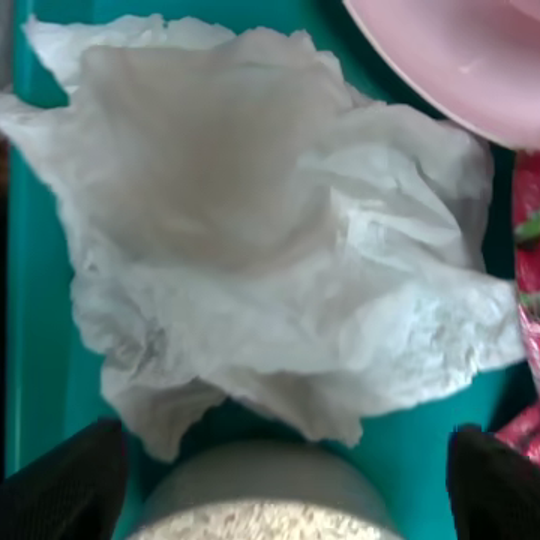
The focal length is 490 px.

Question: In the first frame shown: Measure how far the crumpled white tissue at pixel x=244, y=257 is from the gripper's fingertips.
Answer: 4.8 cm

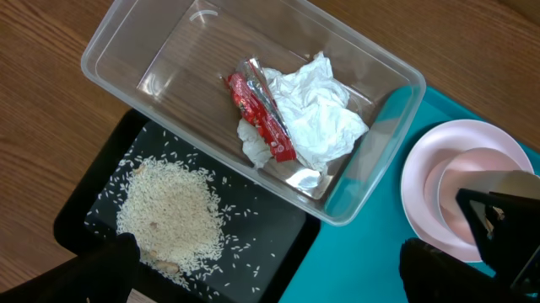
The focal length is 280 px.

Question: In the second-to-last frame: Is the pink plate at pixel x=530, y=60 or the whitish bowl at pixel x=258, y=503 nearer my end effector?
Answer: the whitish bowl

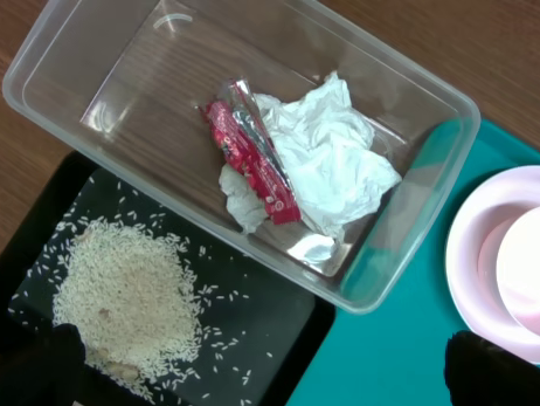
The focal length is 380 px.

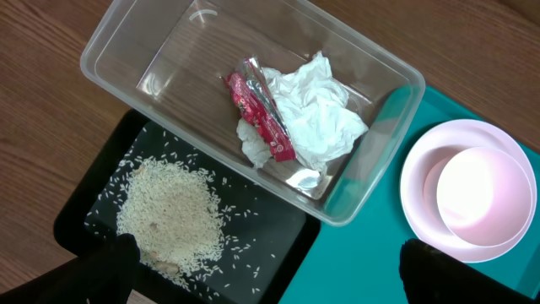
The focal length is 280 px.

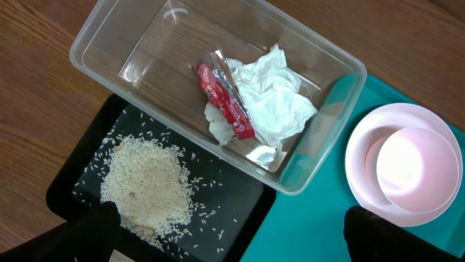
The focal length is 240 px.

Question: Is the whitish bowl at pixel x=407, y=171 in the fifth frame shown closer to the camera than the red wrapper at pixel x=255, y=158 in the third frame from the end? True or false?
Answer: false

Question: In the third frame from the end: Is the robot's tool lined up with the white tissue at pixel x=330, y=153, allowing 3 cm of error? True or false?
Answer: false

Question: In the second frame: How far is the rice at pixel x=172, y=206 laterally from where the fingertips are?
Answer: 12.8 cm left

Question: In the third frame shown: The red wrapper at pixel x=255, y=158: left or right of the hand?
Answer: left

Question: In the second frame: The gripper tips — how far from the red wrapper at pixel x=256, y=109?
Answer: 24.5 cm

